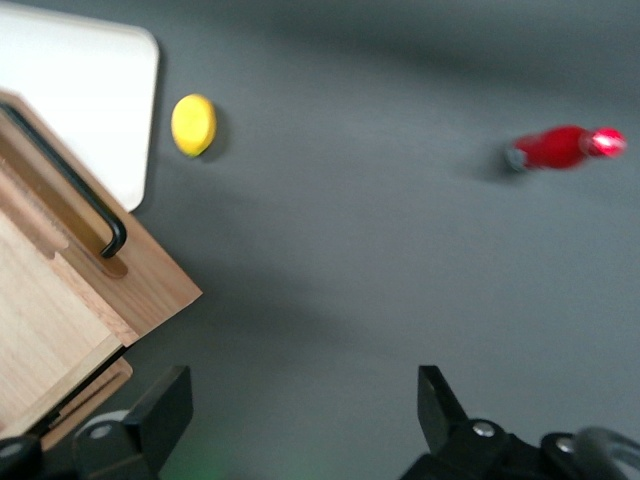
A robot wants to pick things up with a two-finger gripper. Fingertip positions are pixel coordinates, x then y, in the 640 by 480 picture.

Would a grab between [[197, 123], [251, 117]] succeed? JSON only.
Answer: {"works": false, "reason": "finger_hits_object"}

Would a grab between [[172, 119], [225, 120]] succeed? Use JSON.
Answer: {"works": true}

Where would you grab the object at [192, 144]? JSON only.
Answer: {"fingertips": [[170, 126], [226, 117]]}

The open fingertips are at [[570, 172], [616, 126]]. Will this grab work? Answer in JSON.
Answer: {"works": true}

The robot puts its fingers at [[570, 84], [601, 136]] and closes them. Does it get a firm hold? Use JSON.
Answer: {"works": false, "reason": "finger_hits_object"}

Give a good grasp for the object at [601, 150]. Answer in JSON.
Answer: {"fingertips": [[562, 120], [590, 178]]}

